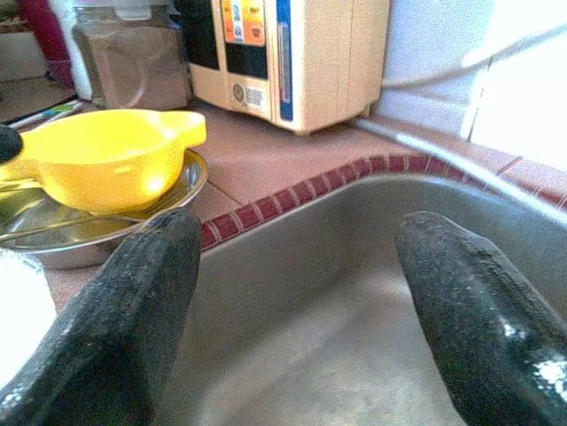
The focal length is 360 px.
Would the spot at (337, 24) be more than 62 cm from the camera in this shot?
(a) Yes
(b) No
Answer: b
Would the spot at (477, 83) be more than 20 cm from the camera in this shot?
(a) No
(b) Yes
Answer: b
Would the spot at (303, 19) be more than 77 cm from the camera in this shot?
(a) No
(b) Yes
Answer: a
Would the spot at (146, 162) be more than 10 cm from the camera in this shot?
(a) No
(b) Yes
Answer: b
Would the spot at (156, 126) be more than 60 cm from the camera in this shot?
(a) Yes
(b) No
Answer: b
